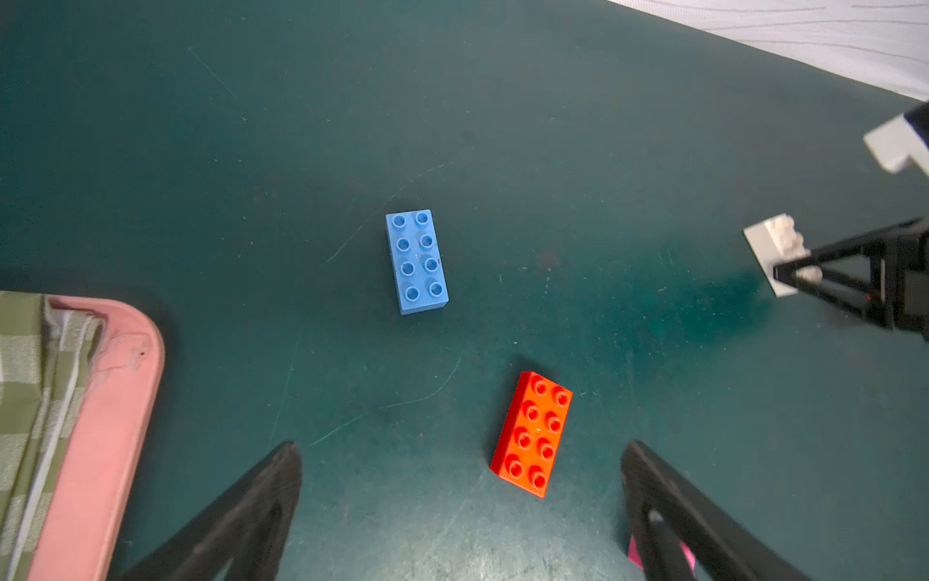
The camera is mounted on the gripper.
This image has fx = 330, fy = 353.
Which way, and how far, should the hand shift sideways to be centered on the light-blue brick at pixel [415, 262]? Answer in a sentence.
In the left-right direction, the light-blue brick at pixel [415, 262] is displaced from the claw by 30 mm to the left.
For the light-blue brick at pixel [415, 262], give the up-or-down offset from the gripper's boresight in the wrist image. Answer in a sentence.
Measured in the wrist cam image, the light-blue brick at pixel [415, 262]'s vertical distance from the end effector's aim line is 1 mm up.
